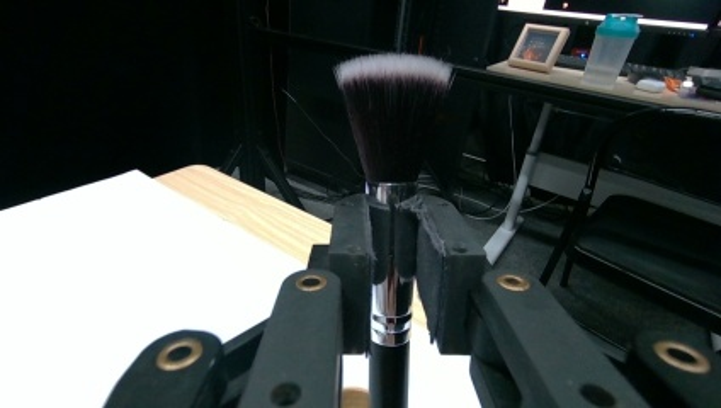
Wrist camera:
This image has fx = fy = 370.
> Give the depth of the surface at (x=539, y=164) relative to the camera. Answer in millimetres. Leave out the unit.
1443
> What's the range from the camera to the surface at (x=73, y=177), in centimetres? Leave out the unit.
110.4
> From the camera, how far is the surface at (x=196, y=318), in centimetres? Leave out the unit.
32.1
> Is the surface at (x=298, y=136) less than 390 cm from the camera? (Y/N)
Y.
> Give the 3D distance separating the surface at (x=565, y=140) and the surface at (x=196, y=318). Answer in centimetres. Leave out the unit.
143.1
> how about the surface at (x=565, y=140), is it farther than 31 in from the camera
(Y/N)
Y.
